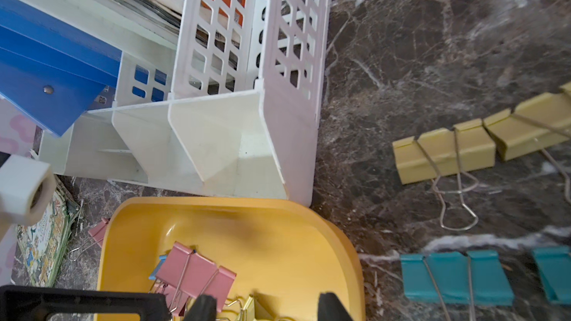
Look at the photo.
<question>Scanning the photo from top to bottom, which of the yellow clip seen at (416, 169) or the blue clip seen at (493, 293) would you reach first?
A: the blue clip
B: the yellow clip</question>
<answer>B</answer>
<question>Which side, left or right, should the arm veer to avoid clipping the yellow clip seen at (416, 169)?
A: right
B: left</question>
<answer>B</answer>
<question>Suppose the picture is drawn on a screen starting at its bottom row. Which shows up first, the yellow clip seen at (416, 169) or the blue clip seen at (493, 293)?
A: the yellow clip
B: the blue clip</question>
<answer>B</answer>
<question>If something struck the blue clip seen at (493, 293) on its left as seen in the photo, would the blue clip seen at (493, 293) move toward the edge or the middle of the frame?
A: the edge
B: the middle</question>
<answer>A</answer>
